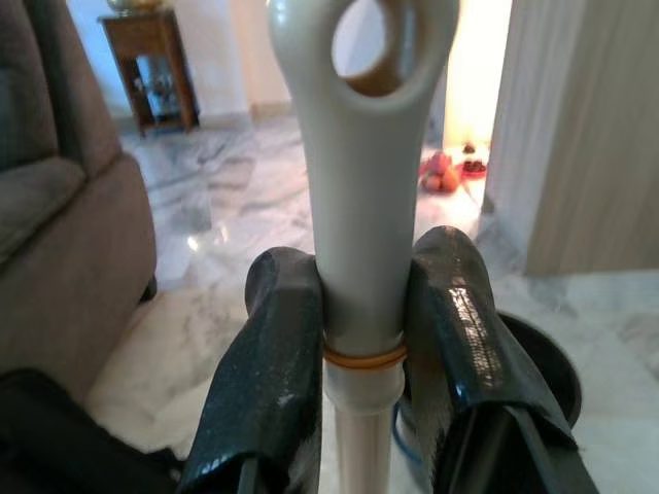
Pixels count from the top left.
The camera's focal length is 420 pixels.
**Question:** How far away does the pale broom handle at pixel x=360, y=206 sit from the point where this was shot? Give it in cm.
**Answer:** 7.2 cm.

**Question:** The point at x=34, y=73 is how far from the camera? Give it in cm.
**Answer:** 84.6 cm.

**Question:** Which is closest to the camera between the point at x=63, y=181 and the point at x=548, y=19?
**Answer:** The point at x=63, y=181.

